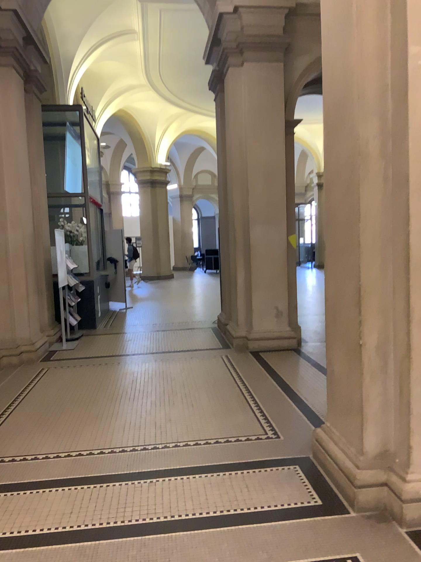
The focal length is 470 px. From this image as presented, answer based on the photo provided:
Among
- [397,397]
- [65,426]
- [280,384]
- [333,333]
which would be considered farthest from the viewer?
[280,384]

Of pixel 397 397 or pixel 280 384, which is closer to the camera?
pixel 397 397

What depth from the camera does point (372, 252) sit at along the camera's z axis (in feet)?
8.69

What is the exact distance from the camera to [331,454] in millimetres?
2961

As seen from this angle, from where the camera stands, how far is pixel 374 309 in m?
2.67

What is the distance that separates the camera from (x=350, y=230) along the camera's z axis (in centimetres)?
271

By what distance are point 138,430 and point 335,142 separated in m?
2.65

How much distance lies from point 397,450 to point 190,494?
1.23 meters

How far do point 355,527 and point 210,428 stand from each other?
5.03 feet

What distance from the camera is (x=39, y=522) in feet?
8.49

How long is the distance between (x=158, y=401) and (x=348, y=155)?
2.91 meters

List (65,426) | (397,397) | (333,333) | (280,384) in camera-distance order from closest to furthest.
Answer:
1. (397,397)
2. (333,333)
3. (65,426)
4. (280,384)

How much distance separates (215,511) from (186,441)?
947 mm

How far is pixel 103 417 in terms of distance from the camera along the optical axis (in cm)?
411

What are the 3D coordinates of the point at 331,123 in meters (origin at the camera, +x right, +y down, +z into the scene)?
(0.74, -0.92, 2.84)

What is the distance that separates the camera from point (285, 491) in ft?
9.20

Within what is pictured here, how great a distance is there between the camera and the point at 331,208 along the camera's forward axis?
2787 millimetres

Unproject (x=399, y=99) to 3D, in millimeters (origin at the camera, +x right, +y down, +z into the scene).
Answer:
(1005, -932, 2473)

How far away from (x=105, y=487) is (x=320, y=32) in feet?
10.3

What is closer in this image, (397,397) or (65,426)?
(397,397)

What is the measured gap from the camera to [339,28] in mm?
2742

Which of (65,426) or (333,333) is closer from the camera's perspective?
(333,333)

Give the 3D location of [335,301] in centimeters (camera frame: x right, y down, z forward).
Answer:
(77, 16, 285)
